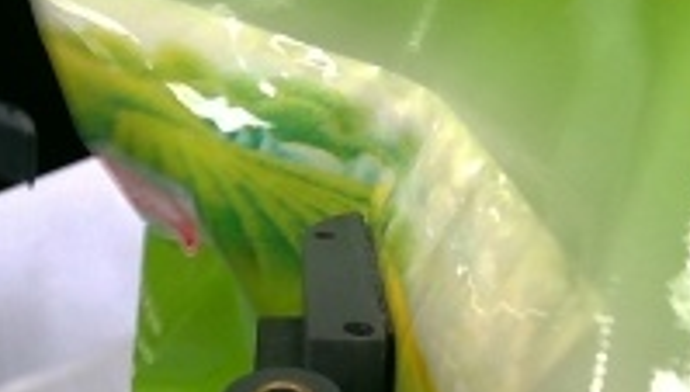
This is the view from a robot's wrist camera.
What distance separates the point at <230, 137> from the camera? 130mm
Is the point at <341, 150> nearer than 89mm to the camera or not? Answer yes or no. no
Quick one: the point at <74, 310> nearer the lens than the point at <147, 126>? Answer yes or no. no
